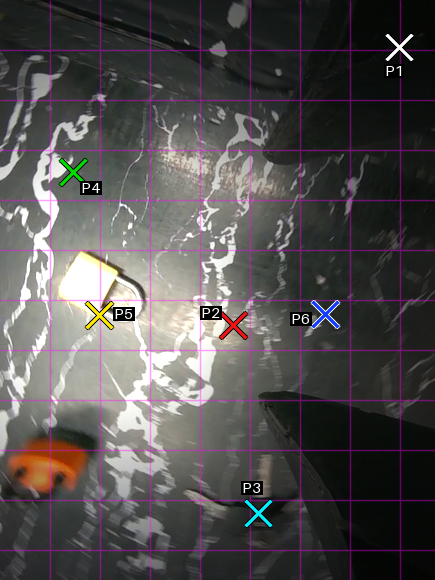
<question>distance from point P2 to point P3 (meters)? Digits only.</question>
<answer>0.143</answer>
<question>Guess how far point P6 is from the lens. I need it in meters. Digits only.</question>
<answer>0.290</answer>
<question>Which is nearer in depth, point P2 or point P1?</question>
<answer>point P1</answer>
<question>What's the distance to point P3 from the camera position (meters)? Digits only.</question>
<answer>0.300</answer>
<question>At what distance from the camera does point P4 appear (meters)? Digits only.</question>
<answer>0.286</answer>
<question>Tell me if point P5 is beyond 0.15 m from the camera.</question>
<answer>Yes.</answer>
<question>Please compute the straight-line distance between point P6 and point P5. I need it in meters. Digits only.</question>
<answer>0.168</answer>
